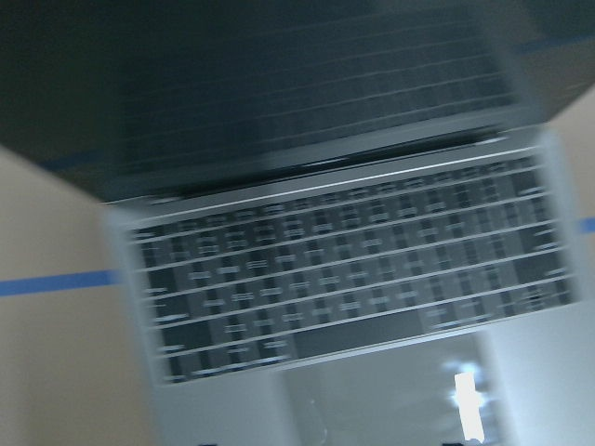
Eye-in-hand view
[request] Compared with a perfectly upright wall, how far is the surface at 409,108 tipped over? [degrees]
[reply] 6
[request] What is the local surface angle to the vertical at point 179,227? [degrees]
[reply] 89
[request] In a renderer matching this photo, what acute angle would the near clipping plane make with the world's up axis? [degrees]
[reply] 87
